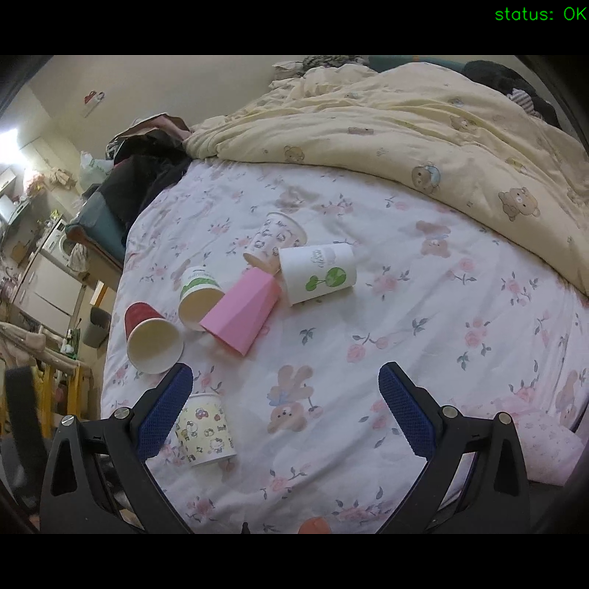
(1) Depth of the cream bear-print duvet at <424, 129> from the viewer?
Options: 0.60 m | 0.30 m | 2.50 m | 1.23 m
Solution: 0.30 m
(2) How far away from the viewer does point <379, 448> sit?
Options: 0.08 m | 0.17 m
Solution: 0.17 m
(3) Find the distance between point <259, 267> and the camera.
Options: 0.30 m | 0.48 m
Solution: 0.30 m
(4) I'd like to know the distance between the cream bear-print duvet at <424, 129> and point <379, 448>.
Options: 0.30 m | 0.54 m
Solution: 0.54 m
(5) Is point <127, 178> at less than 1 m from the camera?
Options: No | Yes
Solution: Yes
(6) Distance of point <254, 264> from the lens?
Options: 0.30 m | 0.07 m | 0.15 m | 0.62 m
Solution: 0.30 m
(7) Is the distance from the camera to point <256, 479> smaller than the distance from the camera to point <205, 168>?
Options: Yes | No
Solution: Yes
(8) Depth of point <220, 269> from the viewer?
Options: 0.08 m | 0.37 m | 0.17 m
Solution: 0.37 m
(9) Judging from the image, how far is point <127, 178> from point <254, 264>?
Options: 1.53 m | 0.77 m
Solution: 0.77 m
